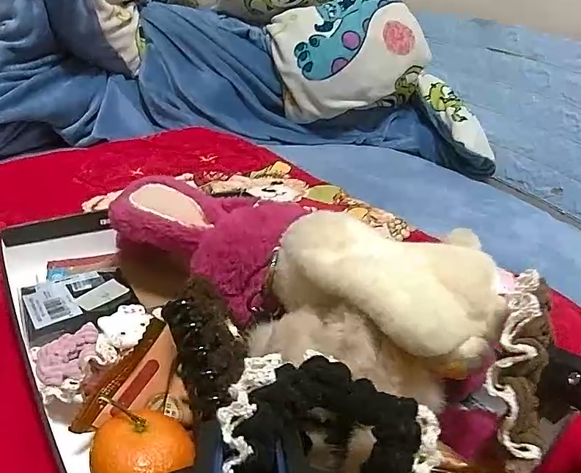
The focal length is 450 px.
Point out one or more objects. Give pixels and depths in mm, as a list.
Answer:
- cream plush toy (382,282): 158 mm
- shallow tray (75,457): 153 mm
- pink plush toy (200,230): 250 mm

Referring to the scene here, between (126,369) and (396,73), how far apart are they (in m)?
0.897

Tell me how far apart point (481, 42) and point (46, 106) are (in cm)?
97.6

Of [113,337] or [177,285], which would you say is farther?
[177,285]

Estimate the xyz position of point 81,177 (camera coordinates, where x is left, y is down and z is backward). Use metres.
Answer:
(0.258, -0.081, -0.518)

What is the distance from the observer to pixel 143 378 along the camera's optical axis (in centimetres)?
16.4

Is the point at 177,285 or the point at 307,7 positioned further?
the point at 307,7

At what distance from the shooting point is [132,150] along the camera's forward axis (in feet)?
2.097

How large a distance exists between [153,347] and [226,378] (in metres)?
0.032

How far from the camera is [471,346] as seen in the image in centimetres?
14.8

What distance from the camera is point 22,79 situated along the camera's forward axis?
2.140 ft

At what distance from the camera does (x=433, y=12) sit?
3.557 ft

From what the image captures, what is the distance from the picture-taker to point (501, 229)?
0.582 meters

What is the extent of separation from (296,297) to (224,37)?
84.6cm

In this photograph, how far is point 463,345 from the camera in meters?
0.148

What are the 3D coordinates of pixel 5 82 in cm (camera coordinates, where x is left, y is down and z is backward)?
(47.1, -28.9, -62.7)

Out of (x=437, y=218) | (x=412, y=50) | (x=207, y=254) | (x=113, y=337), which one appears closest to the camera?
(x=113, y=337)

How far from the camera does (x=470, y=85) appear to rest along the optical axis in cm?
102.3
